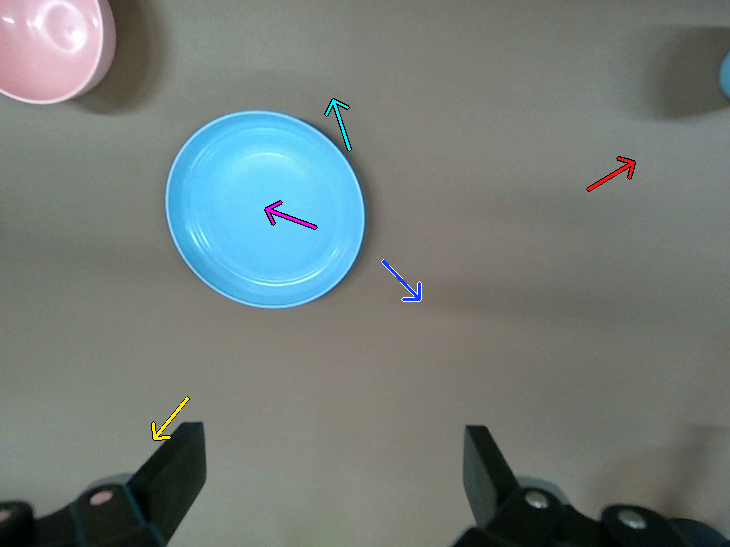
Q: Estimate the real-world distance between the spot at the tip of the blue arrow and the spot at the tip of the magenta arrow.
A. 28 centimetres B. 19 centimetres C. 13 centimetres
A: B
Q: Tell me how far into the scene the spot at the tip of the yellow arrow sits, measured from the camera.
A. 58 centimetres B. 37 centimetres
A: A
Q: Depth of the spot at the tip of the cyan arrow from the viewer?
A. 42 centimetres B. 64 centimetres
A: A
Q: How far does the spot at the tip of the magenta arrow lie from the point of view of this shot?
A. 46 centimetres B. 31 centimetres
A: A
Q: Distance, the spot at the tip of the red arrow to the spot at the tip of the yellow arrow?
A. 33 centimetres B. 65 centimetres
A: B
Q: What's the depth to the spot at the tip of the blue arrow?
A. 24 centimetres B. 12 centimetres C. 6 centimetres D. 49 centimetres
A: D
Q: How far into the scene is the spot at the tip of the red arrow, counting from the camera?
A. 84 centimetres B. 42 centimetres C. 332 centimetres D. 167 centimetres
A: B
